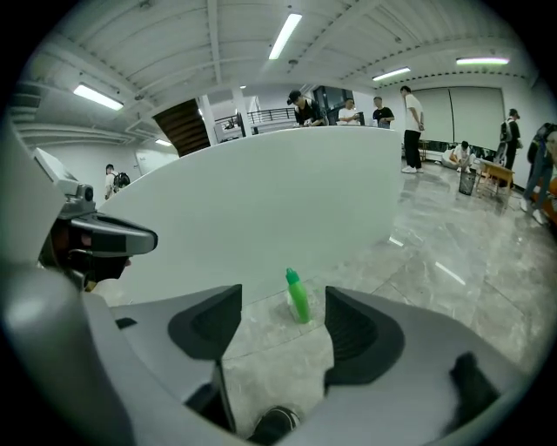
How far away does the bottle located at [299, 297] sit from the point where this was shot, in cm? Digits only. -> 32.3
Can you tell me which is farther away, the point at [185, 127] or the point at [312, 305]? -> point at [185, 127]
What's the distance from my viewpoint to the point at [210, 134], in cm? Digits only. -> 298.7
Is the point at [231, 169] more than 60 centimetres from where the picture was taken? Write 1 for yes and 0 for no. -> 0
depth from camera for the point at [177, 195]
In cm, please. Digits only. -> 27.8
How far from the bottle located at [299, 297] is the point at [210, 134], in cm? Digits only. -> 426.0
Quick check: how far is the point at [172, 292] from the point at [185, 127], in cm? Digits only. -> 506.8
